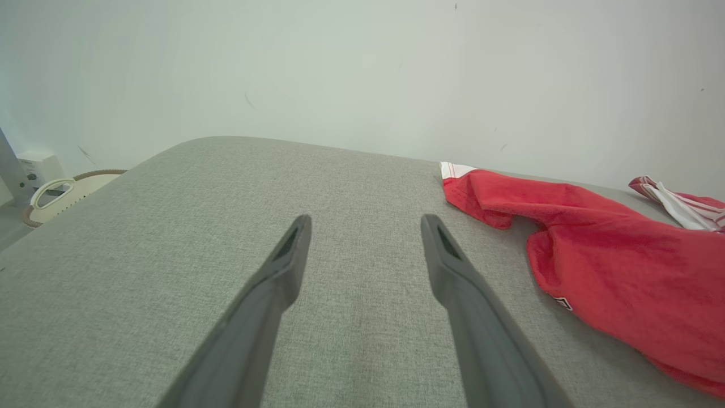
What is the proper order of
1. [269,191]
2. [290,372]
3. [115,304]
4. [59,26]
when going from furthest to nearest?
[59,26], [269,191], [115,304], [290,372]

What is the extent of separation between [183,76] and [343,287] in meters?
0.579

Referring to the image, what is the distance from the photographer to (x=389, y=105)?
55.7 centimetres

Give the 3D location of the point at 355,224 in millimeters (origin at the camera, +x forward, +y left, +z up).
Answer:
(261, 3, -27)

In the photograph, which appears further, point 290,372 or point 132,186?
point 132,186

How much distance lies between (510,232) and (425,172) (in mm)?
141

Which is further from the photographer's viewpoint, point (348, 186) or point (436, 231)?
point (348, 186)

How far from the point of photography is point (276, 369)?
158 millimetres

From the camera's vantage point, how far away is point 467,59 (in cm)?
50.9

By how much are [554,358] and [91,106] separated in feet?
2.920

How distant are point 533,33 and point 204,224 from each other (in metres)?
0.600

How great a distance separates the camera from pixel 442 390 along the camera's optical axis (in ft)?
0.514

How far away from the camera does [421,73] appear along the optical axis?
20.70 inches

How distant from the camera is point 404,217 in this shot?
0.277 meters

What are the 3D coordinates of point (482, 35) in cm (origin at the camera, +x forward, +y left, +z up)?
(48.9, -22.3, 28.9)

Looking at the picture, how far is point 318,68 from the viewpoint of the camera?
0.532 meters

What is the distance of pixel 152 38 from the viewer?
20.57 inches

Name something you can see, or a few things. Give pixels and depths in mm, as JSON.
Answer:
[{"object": "garment", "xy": [612, 254], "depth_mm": 191}, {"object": "tiny label", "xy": [561, 302], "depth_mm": 203}]
